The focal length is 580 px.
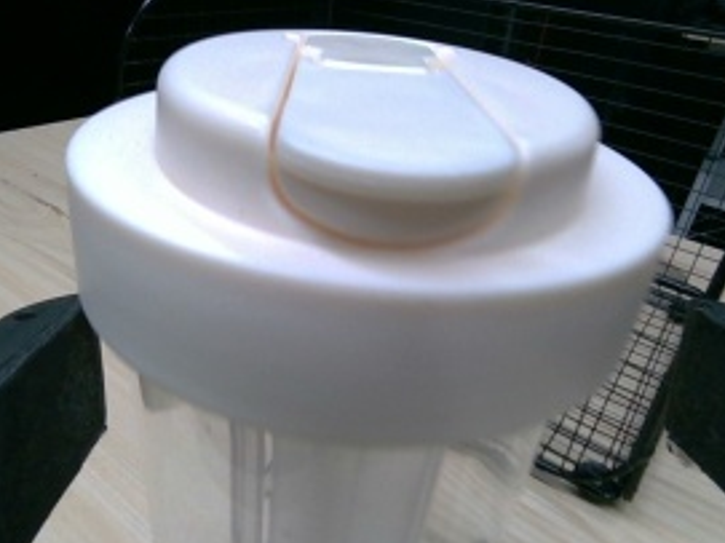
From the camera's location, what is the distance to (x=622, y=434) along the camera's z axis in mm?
281

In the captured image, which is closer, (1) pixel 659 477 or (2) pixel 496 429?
(2) pixel 496 429

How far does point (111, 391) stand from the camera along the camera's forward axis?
0.265 meters

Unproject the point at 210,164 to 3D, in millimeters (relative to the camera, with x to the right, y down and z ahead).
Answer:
(-17, -12, 63)

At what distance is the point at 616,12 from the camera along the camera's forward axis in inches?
59.14

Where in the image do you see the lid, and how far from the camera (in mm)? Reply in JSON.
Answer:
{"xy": [362, 215], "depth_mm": 57}

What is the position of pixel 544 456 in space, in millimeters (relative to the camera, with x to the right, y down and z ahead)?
(79, 81, 260)

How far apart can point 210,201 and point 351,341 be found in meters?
0.023

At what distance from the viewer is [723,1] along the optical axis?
50.95 inches

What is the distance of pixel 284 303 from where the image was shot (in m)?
0.055

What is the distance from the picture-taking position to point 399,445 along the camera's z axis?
0.062m

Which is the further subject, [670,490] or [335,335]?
[670,490]

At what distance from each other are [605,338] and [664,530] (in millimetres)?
218

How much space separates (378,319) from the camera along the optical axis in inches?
2.17

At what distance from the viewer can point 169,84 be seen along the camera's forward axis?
0.231 feet

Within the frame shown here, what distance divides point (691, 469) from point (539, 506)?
0.268 feet

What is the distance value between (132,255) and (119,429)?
0.708ft
